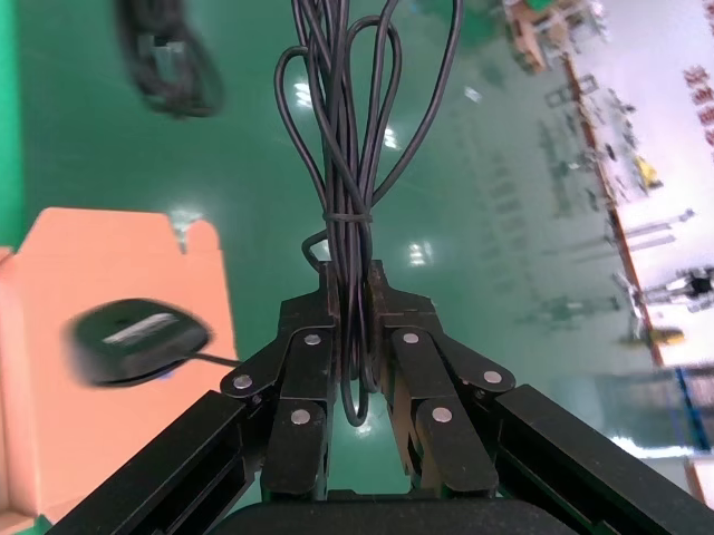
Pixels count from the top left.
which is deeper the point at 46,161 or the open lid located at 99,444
The point at 46,161
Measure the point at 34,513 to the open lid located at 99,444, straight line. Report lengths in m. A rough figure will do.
0.07 m
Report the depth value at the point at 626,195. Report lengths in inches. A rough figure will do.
162 in
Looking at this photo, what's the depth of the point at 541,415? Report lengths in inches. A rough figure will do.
4 in
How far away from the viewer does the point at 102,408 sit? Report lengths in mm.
443 mm
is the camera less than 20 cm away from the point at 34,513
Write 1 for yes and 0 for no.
0
